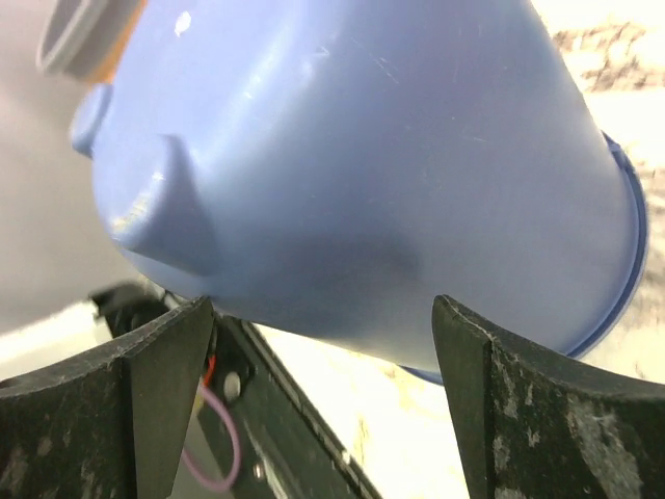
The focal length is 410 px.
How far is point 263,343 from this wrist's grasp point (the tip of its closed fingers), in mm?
352

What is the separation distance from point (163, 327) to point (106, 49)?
30.9cm

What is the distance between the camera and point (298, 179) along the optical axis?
11.1cm

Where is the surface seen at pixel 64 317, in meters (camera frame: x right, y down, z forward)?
(-0.285, 0.068, 0.424)

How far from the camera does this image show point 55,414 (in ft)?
0.224

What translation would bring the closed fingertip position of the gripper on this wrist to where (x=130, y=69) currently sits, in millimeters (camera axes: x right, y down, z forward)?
(-84, -100, 27)

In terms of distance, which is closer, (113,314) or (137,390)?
(137,390)

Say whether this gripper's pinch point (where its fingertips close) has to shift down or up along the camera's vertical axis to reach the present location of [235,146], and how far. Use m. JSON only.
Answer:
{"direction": "up", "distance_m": 0.047}

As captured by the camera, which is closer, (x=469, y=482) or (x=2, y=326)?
(x=469, y=482)

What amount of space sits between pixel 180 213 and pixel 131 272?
71.6cm

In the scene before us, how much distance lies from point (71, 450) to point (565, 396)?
8.4 cm

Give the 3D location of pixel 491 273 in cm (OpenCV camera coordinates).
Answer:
(6.4, 0.9, 16.7)

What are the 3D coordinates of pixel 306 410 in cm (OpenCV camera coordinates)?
(-3.0, 15.9, 41.0)

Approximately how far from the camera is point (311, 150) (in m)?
0.108

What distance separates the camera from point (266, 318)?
15.0cm

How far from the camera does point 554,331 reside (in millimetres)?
216

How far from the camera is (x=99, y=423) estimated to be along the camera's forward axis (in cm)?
8.0

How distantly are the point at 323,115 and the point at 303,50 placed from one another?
1.6 centimetres

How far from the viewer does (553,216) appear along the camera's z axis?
6.76 inches

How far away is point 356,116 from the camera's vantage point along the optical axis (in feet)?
0.357

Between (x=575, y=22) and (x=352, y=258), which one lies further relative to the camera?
(x=575, y=22)

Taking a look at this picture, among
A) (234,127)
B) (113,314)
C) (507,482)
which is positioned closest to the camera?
(507,482)

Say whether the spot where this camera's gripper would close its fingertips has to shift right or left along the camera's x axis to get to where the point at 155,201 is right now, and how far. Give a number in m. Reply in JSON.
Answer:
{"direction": "left", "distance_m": 0.042}

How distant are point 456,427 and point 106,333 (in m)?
0.416

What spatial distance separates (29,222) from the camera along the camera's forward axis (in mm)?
614

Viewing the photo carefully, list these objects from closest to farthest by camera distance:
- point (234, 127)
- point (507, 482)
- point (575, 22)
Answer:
point (507, 482) < point (234, 127) < point (575, 22)

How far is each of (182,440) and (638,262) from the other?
255 millimetres
